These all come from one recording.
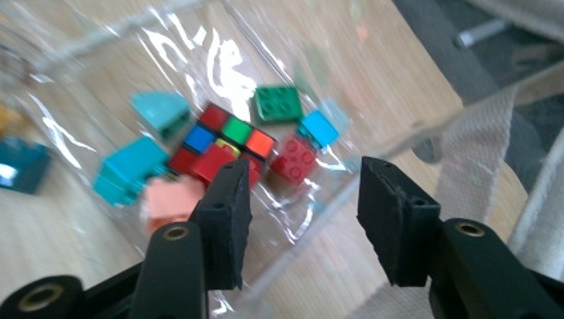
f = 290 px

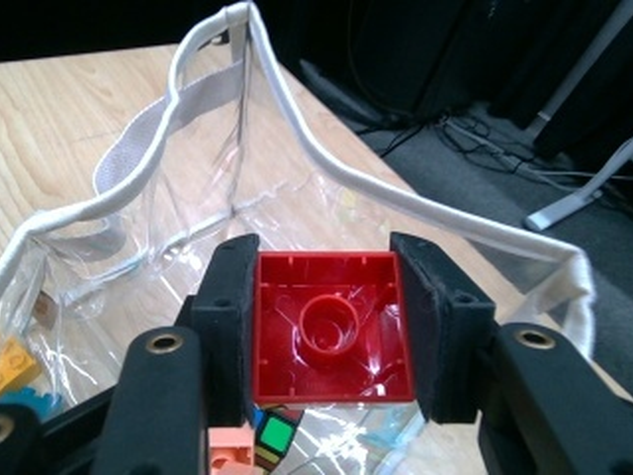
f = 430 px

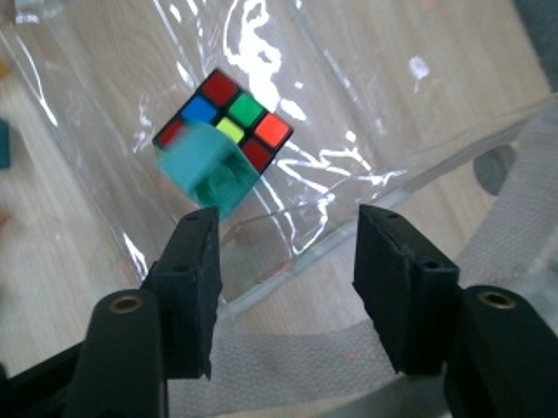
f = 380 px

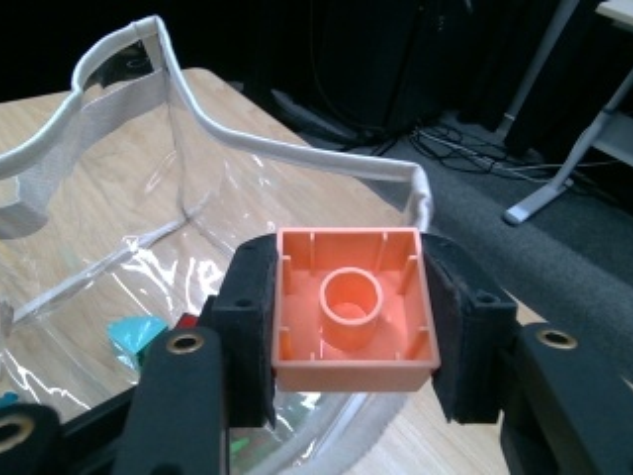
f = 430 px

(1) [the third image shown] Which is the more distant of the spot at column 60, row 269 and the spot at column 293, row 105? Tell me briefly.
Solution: My answer is the spot at column 293, row 105.
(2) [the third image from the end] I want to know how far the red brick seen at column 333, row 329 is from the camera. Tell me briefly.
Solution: Roughly 9 centimeters from the viewpoint.
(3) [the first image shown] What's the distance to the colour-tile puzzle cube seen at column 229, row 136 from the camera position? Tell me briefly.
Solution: Somewhere near 19 centimeters.
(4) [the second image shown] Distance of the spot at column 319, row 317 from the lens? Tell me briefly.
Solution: Its depth is about 9 centimeters.
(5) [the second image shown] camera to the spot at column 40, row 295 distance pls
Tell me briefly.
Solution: Around 26 centimeters.
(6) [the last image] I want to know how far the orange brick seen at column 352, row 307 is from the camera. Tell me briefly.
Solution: It's about 10 centimeters away.
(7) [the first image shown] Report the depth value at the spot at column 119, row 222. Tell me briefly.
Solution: 21 centimeters.
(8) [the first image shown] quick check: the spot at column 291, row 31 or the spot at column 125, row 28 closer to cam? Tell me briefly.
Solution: The spot at column 125, row 28 is nearer.
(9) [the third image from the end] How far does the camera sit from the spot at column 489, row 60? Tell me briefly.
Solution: Maybe 171 centimeters.
